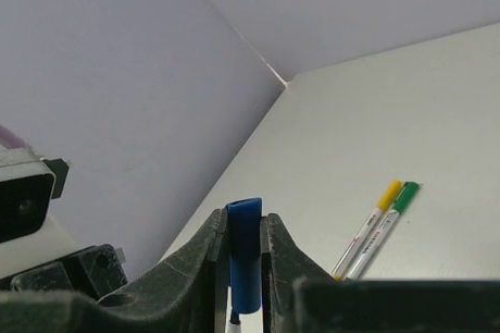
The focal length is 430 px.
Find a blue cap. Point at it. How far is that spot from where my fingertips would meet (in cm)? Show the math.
Where the fingertips would meet: pixel (255, 217), depth: about 14.9 cm
Blue cap: pixel (242, 212), depth: about 14.6 cm
Ahead = object depth - fingertip depth = 14.6 - 14.9 = -0.3 cm
Right of the fingertips: about -0.4 cm
Down from the fingertips: about -0.2 cm
Distance = sqrt(ahead^2 + right^2 + down^2) = sqrt((-0.3)^2 + (-0.4)^2 + (-0.2)^2) = 0.5 cm
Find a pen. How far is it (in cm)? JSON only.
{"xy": [390, 194], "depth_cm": 49.6}
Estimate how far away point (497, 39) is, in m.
0.565
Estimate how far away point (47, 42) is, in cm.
73.2
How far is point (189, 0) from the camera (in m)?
0.876
